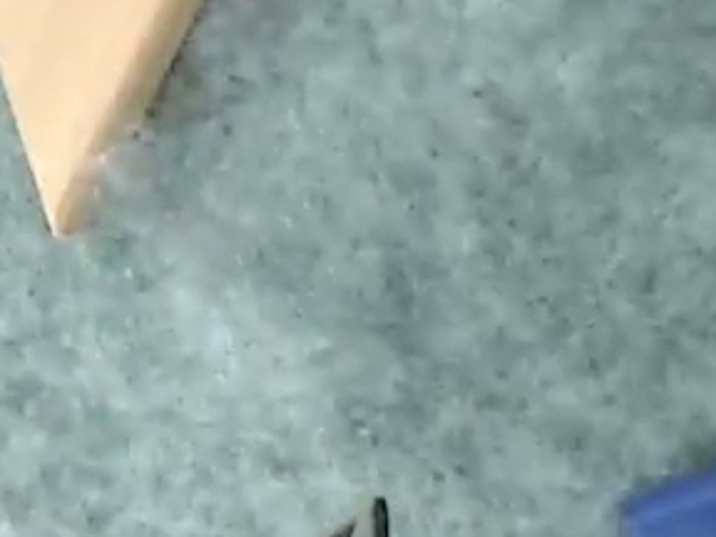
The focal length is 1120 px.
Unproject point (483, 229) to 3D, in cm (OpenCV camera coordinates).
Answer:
(1.4, -0.4, 12.8)

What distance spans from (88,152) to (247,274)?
0.02 m

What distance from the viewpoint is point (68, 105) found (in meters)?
0.13

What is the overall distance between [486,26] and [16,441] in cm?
7.5

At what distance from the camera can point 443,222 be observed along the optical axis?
129 mm

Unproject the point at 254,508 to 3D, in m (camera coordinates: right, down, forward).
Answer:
(-0.013, 0.029, 0.138)

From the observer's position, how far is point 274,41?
131 millimetres

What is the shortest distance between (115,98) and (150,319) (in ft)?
0.09

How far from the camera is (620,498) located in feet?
0.42

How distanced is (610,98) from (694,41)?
1.1cm

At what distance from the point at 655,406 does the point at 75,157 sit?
0.07 metres

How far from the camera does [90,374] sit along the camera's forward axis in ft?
0.46

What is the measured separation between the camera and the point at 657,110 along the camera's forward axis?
0.402 feet

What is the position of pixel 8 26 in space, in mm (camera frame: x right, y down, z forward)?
(-36, -25, 127)

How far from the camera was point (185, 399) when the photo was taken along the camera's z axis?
5.44 inches

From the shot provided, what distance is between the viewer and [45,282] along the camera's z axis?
0.14 meters

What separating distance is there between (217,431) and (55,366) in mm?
21

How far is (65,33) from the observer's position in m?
0.13
